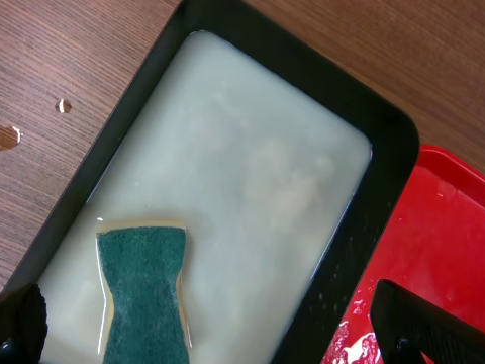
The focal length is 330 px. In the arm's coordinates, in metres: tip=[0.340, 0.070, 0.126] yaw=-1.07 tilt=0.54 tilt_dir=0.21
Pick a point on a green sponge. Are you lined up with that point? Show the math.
Green sponge: pixel (141, 249)
Going straight down, the gripper lands at: (176, 248)
Gap right in the image ~ -0.021 m
Gap up in the image ~ 0.000 m
Image right, in the arm's axes = (cos(yaw), sin(yaw)) = (cos(-1.07), sin(-1.07)) = (0.480, -0.877)
Image up, in the arm's axes = (-sin(yaw), cos(yaw)) = (0.877, 0.480)
Move = gap right * image right + gap up * image up = -0.021 * (0.480, -0.877) + 0.000 * (0.877, 0.480) = (-0.010, 0.018) m
Target = tip + move = (0.340, 0.070) + (-0.010, 0.018) = (0.330, 0.088) m
Length of the move = sqrt((-0.010)**2 + 0.018**2) = 0.021 m
Lined up (within 0.02 m)? 0.021 >= 0.02, so no
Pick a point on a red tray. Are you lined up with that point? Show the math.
Red tray: pixel (454, 252)
Going straight down, the gripper lands at: (176, 248)
Gap right in the image ~ 0.232 m
Gap up in the image ~ -0.011 m
Image right, in the arm's axes = (cos(yaw), sin(yaw)) = (cos(-1.07), sin(-1.07)) = (0.480, -0.877)
Image up, in the arm's axes = (-sin(yaw), cos(yaw)) = (0.877, 0.480)
Move = gap right * image right + gap up * image up = 0.232 * (0.480, -0.877) + (-0.011) * (0.877, 0.480) = (0.102, -0.209) m
Target = tip + move = (0.340, 0.070) + (0.102, -0.209) = (0.442, -0.139) m
Length of the move = sqrt(0.102**2 + (-0.209)**2) = 0.233 m
Lined up (within 0.02 m)? 0.233 >= 0.02, so no
